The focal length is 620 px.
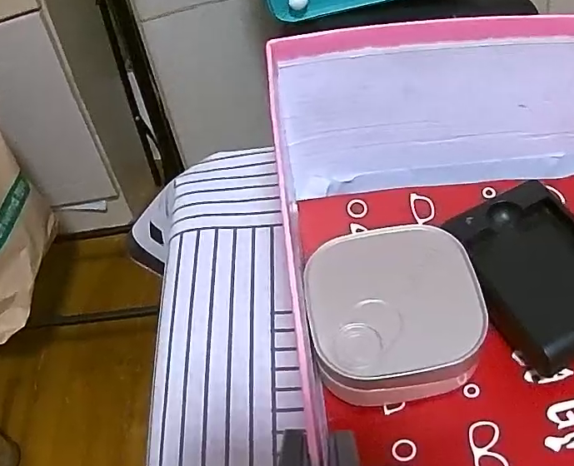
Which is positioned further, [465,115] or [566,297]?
[465,115]

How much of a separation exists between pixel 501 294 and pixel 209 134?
2.960ft

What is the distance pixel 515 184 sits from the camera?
0.321 metres

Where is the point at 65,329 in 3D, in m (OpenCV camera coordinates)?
(-0.452, 0.188, 1.203)

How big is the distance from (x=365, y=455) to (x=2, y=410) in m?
1.064

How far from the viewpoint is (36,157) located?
120.3cm

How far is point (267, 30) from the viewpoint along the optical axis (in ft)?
3.184

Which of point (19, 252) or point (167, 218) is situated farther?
point (19, 252)

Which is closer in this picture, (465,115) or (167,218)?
(465,115)

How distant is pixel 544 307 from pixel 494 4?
676 mm

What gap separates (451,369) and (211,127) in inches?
36.19

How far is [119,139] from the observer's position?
1.277 m

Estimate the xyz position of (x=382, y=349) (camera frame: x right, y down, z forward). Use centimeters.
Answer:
(3.8, 4.6, 24.1)

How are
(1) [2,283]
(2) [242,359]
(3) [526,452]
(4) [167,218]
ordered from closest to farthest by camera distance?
1. (3) [526,452]
2. (2) [242,359]
3. (4) [167,218]
4. (1) [2,283]

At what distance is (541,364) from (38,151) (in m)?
1.153

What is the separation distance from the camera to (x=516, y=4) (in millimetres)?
805

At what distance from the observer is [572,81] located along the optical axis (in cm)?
29.0

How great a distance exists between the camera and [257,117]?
108.9cm

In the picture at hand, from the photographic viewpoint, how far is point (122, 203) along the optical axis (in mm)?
1306

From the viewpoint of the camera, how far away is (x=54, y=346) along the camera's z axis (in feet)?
3.849

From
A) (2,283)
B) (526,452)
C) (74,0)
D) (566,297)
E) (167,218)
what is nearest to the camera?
(526,452)

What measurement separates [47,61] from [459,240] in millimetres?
988

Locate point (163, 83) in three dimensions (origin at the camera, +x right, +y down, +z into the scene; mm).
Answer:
(-208, -256, 1024)
